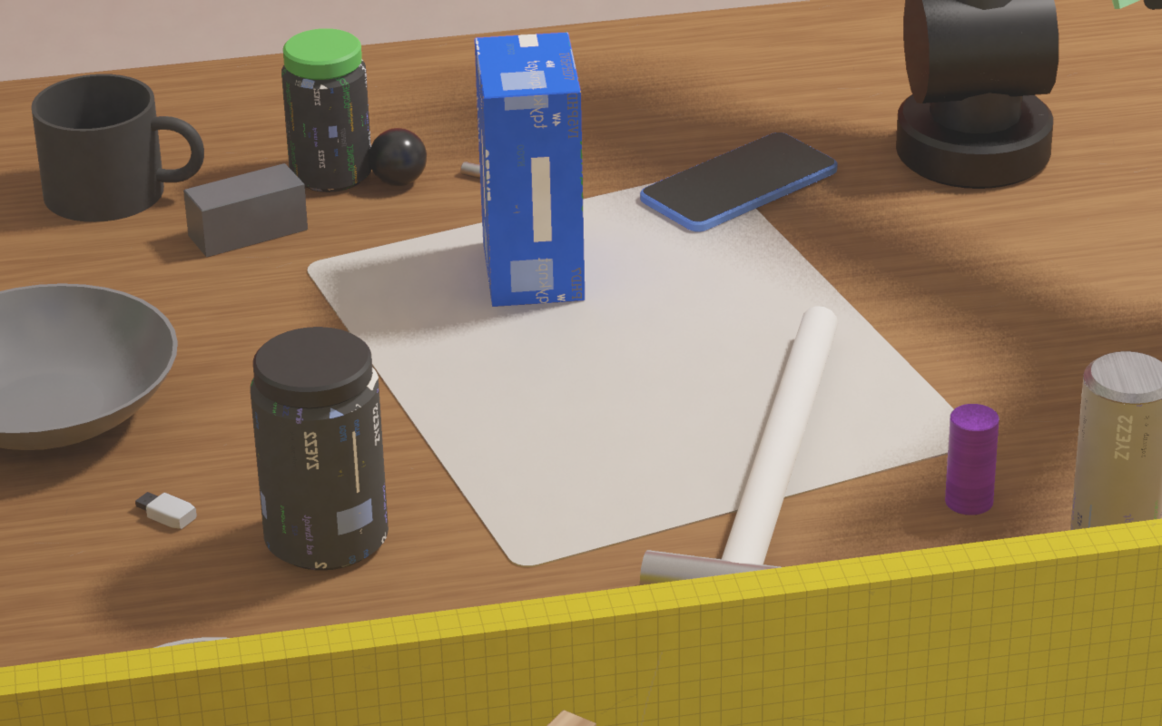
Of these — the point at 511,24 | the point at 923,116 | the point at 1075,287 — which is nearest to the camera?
the point at 1075,287

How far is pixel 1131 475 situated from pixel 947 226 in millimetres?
440

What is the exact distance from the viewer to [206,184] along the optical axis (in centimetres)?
213.8

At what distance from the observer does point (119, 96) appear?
7.260 feet

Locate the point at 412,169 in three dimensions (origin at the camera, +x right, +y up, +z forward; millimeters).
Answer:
(-123, 142, 2189)

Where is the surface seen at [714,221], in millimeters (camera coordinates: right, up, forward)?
(96, 101, 2144)

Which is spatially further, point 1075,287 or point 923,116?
point 923,116

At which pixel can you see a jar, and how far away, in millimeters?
[326,109], 2161 millimeters

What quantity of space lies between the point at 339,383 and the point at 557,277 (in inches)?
13.49

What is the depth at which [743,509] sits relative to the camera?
1814 millimetres

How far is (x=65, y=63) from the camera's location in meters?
4.11

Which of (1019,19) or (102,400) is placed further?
(1019,19)

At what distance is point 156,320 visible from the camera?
1.98 meters

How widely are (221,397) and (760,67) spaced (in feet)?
1.97

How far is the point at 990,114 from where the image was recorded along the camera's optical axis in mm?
2181

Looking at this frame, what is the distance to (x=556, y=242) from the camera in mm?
2038

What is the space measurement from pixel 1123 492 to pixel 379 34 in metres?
2.55

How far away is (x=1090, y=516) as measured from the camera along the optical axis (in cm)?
176.7

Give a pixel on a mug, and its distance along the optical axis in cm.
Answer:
(104, 147), 214.3 cm
